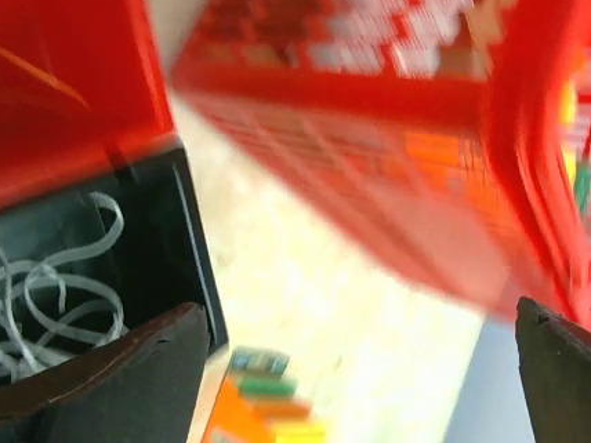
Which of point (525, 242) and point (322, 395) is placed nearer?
point (525, 242)

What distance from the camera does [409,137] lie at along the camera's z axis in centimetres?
21.7

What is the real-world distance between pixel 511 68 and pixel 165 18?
228 mm

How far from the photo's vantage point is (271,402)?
1.370 feet

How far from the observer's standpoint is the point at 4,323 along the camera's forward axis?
10.80 inches

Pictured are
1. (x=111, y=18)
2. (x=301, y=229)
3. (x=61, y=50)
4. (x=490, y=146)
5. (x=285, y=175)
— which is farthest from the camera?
(x=301, y=229)

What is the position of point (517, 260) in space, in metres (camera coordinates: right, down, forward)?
(0.126, 0.022, 0.294)

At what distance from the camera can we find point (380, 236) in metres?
0.432

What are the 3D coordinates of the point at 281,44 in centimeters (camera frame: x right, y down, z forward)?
(-0.7, -8.7, 27.3)

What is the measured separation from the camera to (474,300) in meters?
0.480

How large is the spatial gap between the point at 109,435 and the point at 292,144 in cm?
23.4

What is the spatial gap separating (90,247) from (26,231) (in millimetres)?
36

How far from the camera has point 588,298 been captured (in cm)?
29.8

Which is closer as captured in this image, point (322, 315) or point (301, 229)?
point (301, 229)

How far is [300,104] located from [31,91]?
0.428 ft

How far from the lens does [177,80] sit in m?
0.329

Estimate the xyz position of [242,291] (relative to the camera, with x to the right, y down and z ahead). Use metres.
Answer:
(-0.040, 0.055, 0.425)

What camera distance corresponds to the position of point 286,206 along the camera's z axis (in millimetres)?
448

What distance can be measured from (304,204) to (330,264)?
7.6 centimetres

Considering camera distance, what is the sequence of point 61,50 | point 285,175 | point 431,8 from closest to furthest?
1. point 431,8
2. point 61,50
3. point 285,175

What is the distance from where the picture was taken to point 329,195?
387mm

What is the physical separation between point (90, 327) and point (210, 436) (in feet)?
0.498
